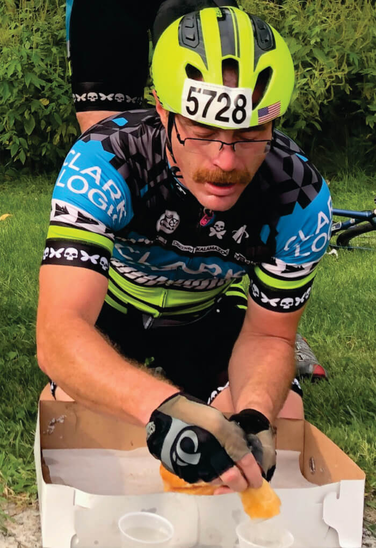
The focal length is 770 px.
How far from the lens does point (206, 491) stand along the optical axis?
2.22 m

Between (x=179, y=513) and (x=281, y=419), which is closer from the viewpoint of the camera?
(x=179, y=513)

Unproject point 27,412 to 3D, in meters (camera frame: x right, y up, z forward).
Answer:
(-0.76, -0.66, 3.69)

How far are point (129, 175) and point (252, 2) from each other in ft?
28.1

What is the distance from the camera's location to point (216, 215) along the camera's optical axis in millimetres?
2967

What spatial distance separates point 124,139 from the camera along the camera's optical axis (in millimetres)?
2908

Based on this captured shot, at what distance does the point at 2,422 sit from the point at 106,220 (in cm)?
128

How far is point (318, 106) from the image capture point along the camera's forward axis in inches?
401

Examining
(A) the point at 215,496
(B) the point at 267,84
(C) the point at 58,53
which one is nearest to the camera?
(A) the point at 215,496

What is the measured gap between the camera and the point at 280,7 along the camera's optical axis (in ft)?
36.2

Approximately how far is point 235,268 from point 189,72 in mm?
920

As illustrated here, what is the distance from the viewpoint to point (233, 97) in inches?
98.4

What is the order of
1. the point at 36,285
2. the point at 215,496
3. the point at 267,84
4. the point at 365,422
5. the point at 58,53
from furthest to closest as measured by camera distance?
the point at 58,53, the point at 36,285, the point at 365,422, the point at 267,84, the point at 215,496

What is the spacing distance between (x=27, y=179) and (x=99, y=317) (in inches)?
272

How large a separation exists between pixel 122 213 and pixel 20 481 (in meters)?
1.14

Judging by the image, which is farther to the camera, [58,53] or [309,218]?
[58,53]

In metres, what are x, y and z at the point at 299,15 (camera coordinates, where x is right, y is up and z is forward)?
(1.52, 3.51, 10.53)

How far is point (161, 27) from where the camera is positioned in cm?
341

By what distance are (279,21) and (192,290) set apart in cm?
819

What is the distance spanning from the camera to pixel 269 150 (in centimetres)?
276

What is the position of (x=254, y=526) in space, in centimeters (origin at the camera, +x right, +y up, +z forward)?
(19, -71, 216)

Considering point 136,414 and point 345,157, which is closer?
point 136,414

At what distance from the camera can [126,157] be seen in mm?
2855
